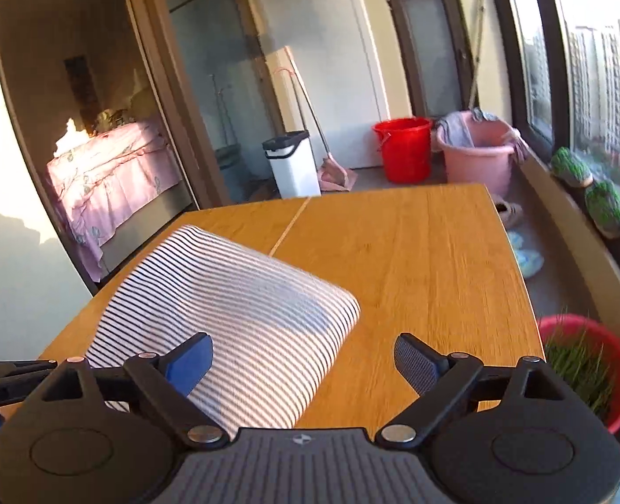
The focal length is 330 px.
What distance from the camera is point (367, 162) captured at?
2.016m

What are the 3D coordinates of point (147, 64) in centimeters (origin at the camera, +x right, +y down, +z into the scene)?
(-67.1, -78.6, 108.9)

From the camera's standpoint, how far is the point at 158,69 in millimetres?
1124

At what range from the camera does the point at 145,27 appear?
1015mm

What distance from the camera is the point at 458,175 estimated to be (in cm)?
134.9

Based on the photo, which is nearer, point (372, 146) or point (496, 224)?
point (496, 224)

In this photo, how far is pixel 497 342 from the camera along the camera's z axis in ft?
0.662

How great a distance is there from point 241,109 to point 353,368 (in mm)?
1995

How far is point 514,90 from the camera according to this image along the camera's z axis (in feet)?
4.688

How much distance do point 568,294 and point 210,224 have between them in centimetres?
95.5

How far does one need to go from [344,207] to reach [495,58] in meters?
1.707

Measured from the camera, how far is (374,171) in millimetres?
1969

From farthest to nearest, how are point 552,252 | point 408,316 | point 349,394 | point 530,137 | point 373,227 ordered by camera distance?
1. point 530,137
2. point 552,252
3. point 373,227
4. point 408,316
5. point 349,394

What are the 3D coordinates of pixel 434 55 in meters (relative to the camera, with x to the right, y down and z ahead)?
(0.716, -1.127, 1.542)

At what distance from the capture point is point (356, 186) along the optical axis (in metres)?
1.828

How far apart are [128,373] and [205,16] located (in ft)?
7.717

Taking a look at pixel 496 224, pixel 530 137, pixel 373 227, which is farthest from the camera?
pixel 530 137

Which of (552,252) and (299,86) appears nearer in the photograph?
(552,252)

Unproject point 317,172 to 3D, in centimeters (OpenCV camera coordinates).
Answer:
(4.6, -46.2, 189.2)

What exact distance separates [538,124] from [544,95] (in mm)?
231

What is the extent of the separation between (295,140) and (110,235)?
1.059m

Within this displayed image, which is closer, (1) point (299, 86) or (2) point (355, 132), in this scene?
(1) point (299, 86)

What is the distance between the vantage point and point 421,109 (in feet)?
5.726
